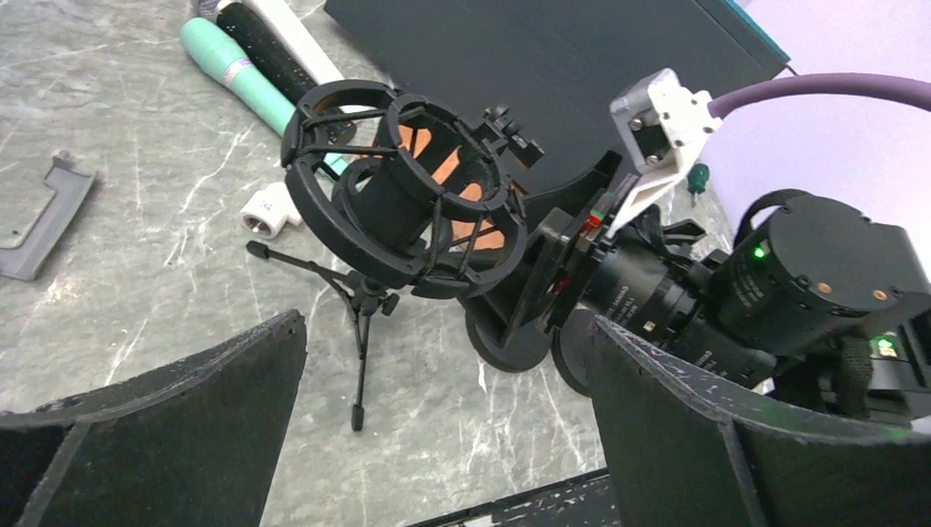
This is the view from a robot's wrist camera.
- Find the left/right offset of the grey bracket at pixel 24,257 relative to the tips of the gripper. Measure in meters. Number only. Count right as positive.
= -0.332
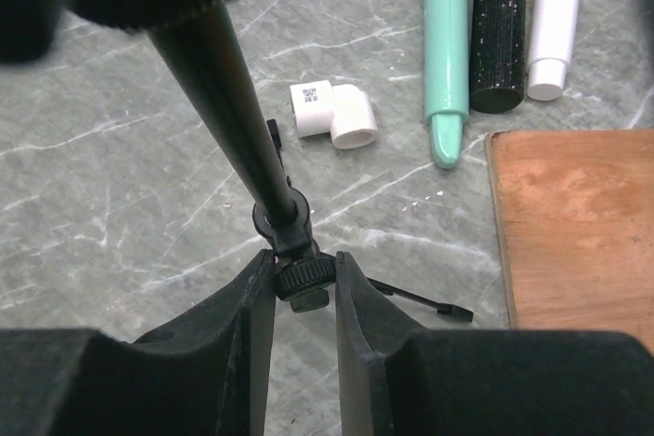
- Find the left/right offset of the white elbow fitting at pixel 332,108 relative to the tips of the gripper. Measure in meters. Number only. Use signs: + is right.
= +0.013
